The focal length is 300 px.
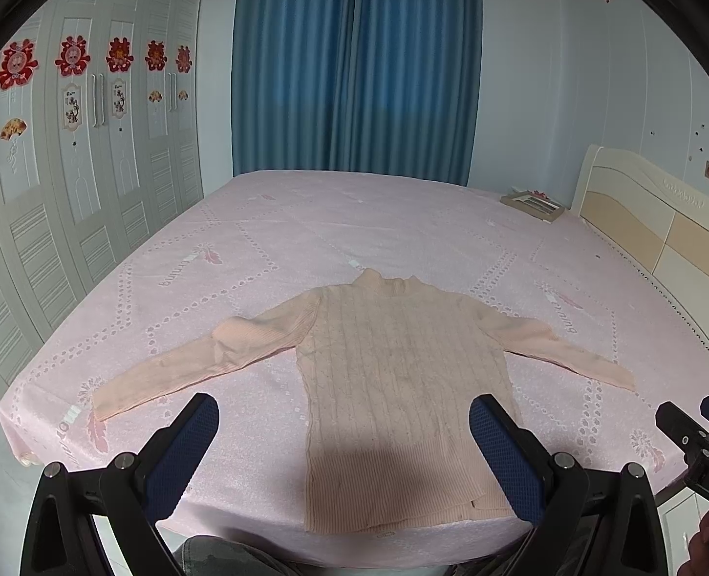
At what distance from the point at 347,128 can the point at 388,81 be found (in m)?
0.502

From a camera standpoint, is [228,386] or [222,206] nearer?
[228,386]

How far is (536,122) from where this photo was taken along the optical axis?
6.136 ft

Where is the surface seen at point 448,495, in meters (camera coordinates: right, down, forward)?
(0.116, 0.246, 0.288)

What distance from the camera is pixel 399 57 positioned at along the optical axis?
5.698ft

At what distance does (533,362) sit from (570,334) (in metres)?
0.193

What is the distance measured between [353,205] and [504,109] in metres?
1.773

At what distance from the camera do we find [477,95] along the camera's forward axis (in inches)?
71.62

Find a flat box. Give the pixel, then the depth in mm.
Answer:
(533, 203), 1550 mm

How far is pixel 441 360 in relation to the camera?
0.489 m

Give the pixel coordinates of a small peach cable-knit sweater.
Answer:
[398,377]

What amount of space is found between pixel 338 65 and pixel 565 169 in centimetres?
189.3

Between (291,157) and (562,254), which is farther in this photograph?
(291,157)

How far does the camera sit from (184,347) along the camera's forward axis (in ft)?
1.555

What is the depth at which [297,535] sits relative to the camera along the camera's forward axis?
25.9cm

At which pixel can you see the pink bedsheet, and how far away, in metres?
[350,225], 0.976 metres

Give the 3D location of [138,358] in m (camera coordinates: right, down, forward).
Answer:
(-0.393, 0.121, 0.436)

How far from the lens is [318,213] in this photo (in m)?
1.063

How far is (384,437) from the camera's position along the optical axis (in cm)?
36.2

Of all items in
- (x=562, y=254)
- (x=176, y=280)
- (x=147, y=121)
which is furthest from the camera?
(x=147, y=121)
